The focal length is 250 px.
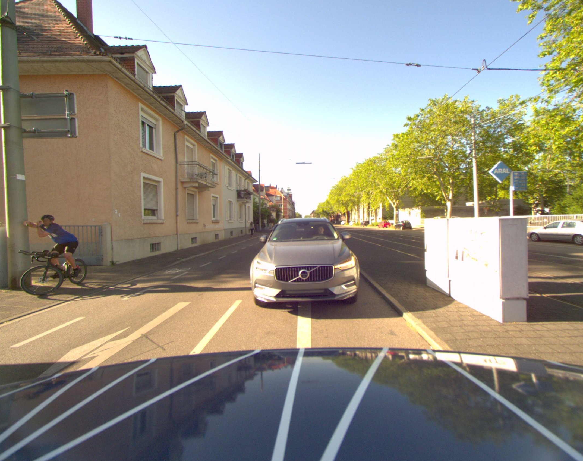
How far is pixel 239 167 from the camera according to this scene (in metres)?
25.9

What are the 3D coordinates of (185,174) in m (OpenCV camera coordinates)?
(-6.47, -3.44, 15.32)

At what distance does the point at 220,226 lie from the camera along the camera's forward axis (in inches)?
851

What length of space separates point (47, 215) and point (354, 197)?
67655 mm

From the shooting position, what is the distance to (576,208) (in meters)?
20.9

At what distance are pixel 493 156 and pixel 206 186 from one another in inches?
1194

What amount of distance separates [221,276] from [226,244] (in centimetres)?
1109

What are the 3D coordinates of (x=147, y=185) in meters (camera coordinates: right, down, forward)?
(-6.82, -2.13, 12.06)

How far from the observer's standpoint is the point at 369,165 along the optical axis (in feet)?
156

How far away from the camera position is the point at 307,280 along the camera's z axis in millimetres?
3969

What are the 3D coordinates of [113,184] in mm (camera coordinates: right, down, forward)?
(-6784, -1783, 9738)

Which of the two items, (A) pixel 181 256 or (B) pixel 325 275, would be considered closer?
(B) pixel 325 275

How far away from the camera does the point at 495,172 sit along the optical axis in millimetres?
22560

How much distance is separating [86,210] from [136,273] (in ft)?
10.5

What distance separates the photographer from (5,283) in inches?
249

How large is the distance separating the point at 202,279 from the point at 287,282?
4.91 m

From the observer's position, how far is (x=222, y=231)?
72.2 ft

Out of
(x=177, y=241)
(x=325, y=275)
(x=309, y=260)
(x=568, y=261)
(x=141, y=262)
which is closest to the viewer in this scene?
(x=325, y=275)

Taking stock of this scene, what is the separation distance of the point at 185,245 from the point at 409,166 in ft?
79.4

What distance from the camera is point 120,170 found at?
10.1 m

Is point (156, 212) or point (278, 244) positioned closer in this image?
point (278, 244)

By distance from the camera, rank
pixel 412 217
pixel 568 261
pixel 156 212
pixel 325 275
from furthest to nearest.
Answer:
pixel 412 217 → pixel 156 212 → pixel 568 261 → pixel 325 275
